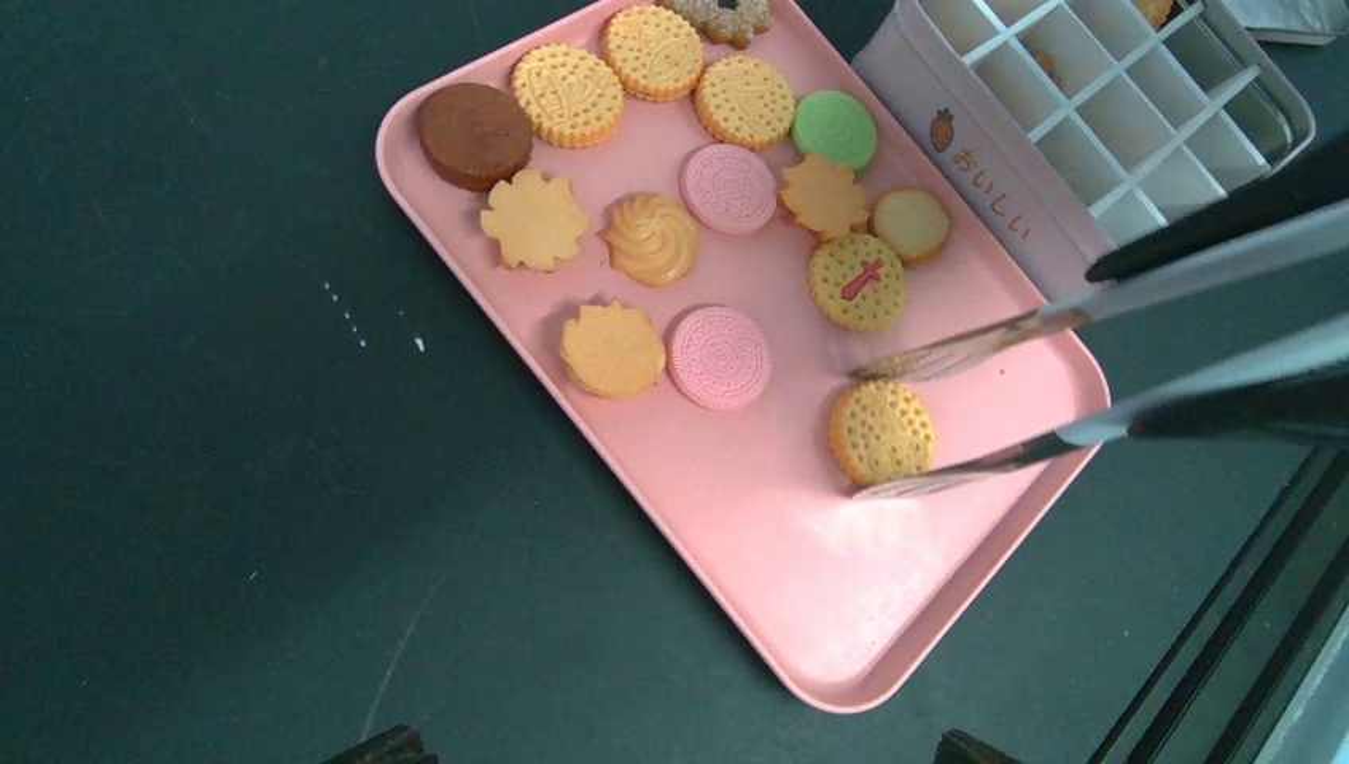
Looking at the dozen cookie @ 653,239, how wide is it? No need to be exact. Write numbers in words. Forty millimetres
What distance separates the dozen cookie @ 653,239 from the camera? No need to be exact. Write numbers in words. Two hundred eighty-eight millimetres
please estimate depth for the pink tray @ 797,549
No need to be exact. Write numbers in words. Two hundred eighty-two millimetres
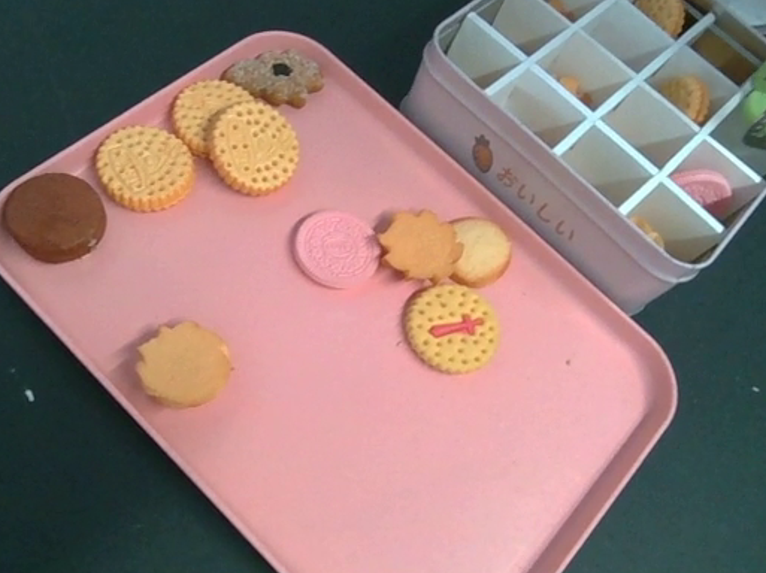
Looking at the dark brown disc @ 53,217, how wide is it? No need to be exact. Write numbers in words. Forty-seven millimetres
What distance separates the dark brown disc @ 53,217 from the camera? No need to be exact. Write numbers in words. Three hundred millimetres
